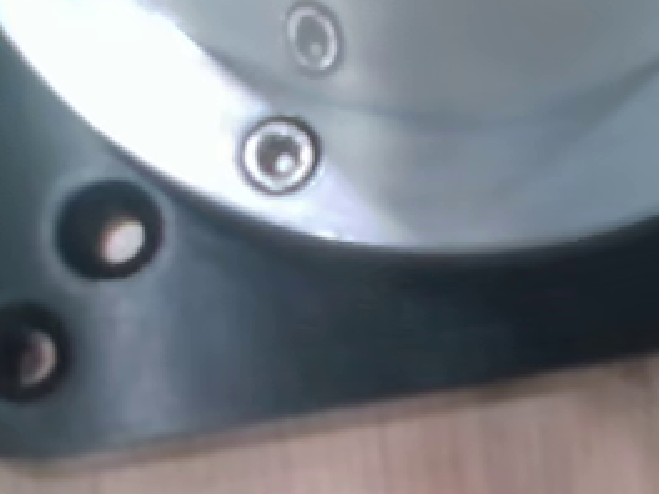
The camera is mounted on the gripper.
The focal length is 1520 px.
**Is point <235, 163> out past 300 millimetres from the camera? (yes/no)**
no

**How far are point <375, 103> and point <363, 278> from each other?**
21 millimetres

**I need the actual distance from the black base plate located at <443, 325> to point <235, 163>, not the on-screen one.**
29 millimetres

**How far is point <298, 88> located from point <233, 135>?**
9 millimetres

**Give me the range from the camera to the black base plate located at <443, 325>.**
170 millimetres

**What is the true 3D distance from point <56, 415> to point <61, 335>?**
9 millimetres

**What is the distance between the camera and point <56, 415>?**
174 millimetres

